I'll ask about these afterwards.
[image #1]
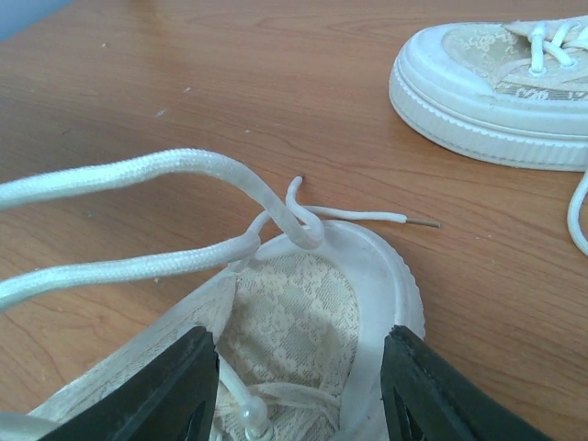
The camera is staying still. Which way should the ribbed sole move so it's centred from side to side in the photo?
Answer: Left.
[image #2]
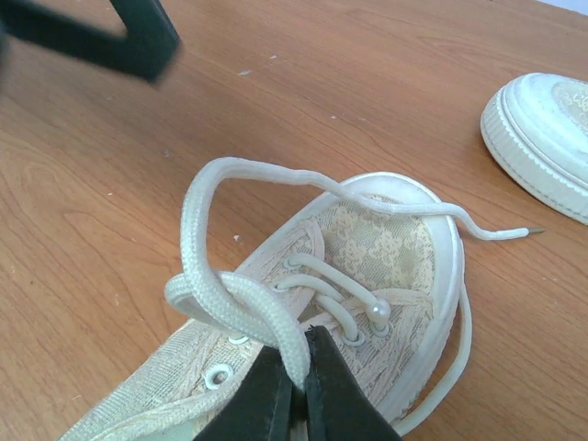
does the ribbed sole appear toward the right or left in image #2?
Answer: Right.
